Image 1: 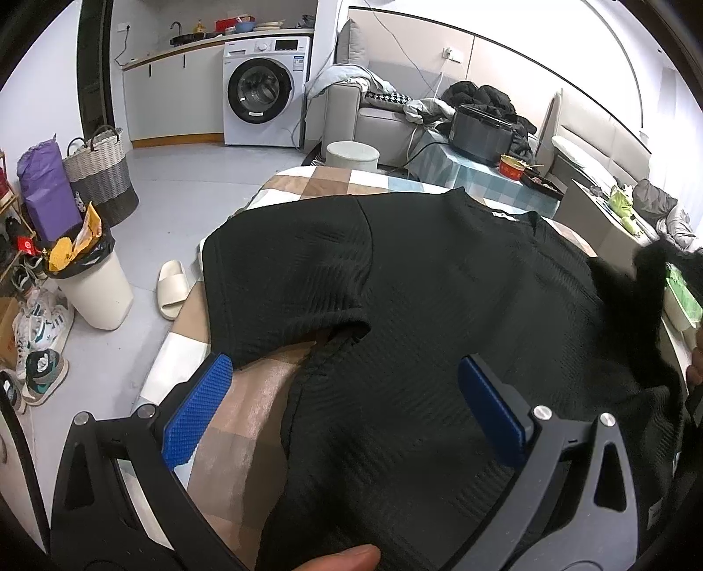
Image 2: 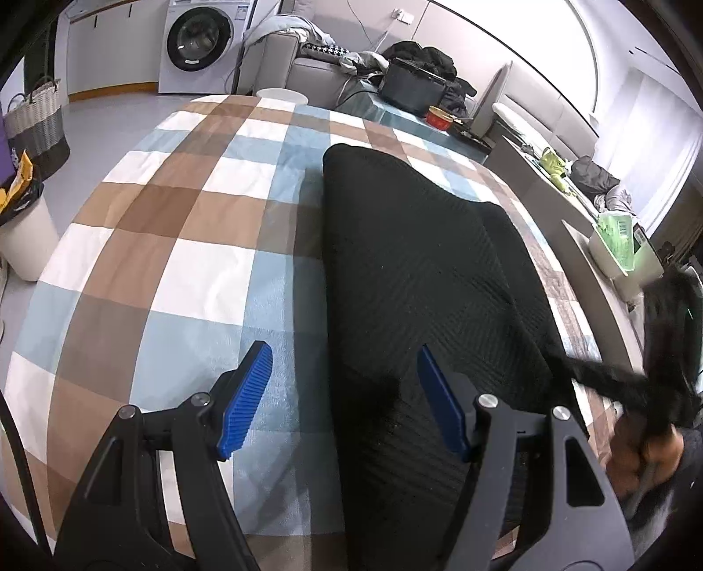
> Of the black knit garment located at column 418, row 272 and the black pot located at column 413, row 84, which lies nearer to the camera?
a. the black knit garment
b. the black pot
a.
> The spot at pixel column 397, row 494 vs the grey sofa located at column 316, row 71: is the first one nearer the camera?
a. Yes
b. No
a.
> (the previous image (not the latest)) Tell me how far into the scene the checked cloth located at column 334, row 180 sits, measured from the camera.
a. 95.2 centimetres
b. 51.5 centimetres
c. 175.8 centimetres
b.
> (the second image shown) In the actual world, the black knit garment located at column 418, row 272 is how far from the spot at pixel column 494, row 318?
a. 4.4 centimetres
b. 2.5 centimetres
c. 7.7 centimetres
c.
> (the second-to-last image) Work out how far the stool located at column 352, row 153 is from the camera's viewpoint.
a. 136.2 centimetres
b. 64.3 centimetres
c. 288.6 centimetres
a.
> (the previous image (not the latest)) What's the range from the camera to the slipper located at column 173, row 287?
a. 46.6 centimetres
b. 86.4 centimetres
b.
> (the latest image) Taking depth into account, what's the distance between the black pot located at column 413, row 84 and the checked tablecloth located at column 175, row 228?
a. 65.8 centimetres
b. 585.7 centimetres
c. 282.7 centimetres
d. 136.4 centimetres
d.
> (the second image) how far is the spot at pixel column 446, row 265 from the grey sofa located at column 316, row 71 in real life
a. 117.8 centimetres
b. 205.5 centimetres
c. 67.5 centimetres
b.
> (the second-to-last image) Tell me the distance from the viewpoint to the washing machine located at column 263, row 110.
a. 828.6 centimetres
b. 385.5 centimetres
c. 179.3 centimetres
c.
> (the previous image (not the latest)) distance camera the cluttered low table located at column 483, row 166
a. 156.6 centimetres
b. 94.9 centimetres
b.
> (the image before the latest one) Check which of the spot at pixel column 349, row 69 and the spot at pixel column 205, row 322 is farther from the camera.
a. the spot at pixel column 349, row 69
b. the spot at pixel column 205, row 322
a.
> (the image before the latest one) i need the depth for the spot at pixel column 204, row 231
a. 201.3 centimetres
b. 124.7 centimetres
b.
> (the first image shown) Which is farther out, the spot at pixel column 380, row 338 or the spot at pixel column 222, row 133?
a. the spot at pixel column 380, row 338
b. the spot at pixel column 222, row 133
b.
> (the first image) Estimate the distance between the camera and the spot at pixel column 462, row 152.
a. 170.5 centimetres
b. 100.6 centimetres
b.
